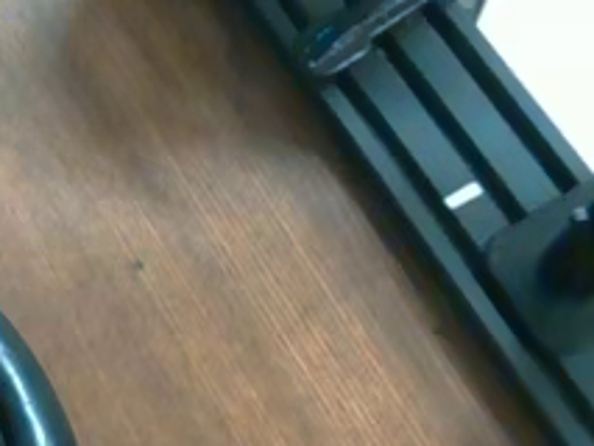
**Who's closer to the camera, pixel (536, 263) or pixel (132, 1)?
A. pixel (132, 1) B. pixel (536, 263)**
B.

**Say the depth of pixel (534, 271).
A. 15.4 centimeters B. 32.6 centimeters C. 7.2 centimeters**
B.

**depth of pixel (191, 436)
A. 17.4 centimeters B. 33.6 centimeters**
B.

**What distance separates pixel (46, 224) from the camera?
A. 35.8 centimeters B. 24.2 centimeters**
A.

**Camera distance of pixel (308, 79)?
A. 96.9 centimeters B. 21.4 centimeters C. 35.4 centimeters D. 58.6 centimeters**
C.

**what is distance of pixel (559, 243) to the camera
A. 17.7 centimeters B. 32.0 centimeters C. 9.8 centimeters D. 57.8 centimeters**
B.

